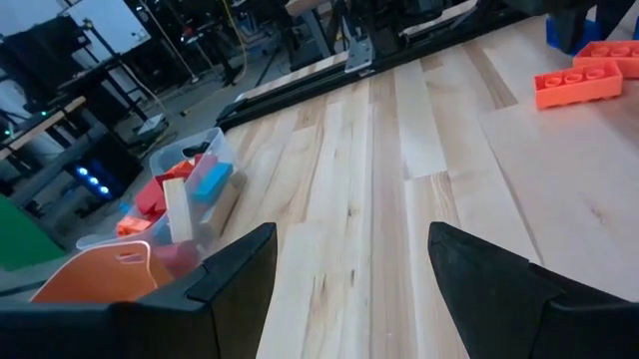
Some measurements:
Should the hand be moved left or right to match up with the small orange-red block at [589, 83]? right
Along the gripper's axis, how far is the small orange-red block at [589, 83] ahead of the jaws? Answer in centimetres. 21.0
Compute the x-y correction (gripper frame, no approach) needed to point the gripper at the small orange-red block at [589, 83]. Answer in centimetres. 23.4 to the right; 4.1 up
